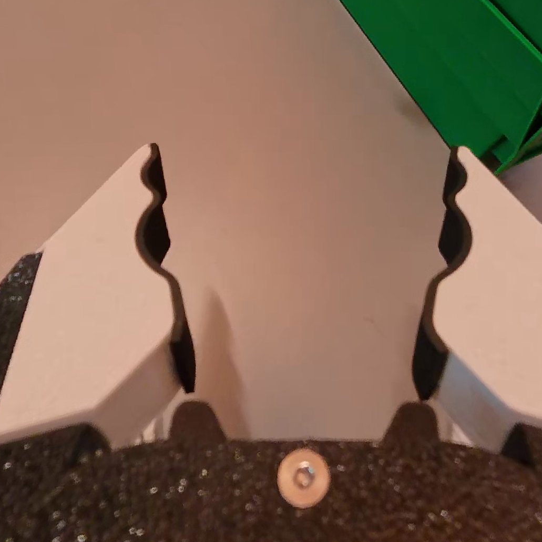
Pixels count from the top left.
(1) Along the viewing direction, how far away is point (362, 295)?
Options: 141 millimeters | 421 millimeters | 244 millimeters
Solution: 244 millimeters
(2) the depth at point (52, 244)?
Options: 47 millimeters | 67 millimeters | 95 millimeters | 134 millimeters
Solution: 95 millimeters
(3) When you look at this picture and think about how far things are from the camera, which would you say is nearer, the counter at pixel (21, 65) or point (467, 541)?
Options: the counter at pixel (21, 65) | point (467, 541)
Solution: point (467, 541)
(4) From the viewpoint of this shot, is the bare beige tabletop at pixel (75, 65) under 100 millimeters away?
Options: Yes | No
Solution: No
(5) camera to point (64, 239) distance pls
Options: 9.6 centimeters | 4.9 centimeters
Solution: 9.6 centimeters
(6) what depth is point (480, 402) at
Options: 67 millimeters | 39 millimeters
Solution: 67 millimeters
